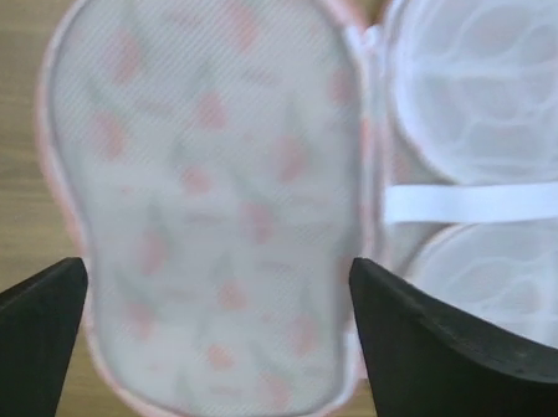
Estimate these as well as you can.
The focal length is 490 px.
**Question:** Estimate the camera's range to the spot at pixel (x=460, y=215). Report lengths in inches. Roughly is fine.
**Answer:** 11 inches from the camera.

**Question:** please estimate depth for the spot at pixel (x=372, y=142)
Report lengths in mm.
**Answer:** About 299 millimeters from the camera.

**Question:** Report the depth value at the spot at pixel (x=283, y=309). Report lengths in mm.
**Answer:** 318 millimeters, roughly.

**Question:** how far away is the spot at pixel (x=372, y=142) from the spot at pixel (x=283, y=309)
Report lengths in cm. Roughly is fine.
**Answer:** It's about 12 centimeters.

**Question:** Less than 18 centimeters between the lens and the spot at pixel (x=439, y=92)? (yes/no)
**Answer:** no

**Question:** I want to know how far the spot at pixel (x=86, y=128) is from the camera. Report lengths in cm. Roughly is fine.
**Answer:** Close to 28 centimeters.

